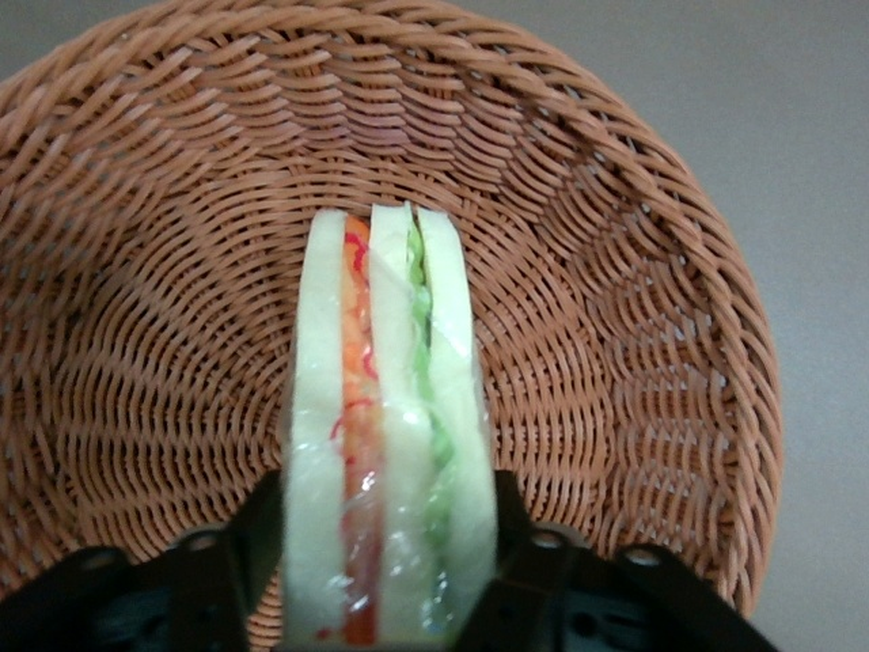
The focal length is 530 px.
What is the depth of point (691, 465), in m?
0.177
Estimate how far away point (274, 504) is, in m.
0.140
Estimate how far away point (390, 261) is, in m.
0.156
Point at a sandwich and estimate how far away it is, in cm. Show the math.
Position in the image: (390, 535)
Endpoints: (287, 425), (486, 425)
Size in pixels = 486 - 287 = 199 px
True size ≈ 5.1 cm
Depth = focal length · true size / size in pixels = 530 · 5.1 / 199 = 13.6 cm
